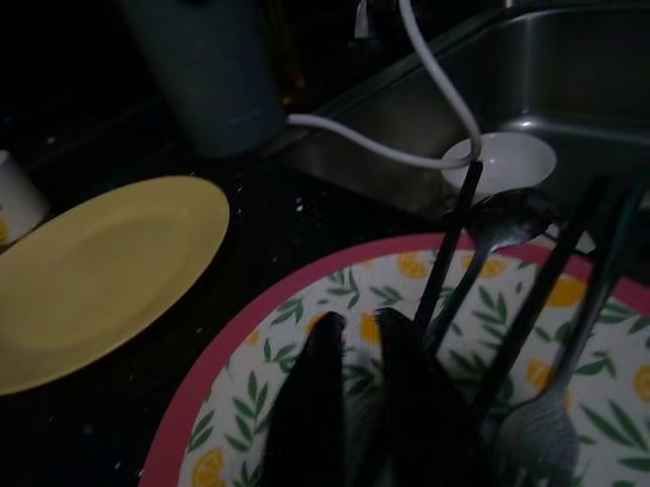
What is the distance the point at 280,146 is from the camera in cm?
44.8

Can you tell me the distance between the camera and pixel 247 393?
0.617 feet

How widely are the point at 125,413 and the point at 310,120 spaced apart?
1.179ft

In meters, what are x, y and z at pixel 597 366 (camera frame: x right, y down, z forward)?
(0.105, 0.049, 0.155)

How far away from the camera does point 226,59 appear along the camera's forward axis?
37.6cm

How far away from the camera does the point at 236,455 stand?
168 mm

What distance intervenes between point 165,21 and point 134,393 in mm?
299

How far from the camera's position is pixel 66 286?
1.021 feet

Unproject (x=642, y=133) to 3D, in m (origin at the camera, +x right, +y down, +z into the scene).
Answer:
(0.443, -0.149, 0.564)

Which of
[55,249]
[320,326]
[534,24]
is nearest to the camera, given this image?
[320,326]

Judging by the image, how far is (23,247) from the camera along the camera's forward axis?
33.9cm

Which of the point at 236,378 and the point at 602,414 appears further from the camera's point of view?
the point at 236,378

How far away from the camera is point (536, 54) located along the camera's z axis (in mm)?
591

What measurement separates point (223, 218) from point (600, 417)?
0.827 ft

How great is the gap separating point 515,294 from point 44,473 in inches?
9.44

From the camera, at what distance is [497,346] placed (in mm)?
174

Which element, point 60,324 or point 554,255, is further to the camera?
point 60,324

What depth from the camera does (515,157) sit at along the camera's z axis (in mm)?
576

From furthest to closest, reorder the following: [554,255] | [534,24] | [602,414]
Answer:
[534,24]
[554,255]
[602,414]

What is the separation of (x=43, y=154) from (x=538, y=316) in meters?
0.48

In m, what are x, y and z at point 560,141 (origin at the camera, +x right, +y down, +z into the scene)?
(0.358, -0.150, 0.618)

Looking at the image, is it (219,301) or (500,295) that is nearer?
(500,295)

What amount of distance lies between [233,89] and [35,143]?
0.22 metres
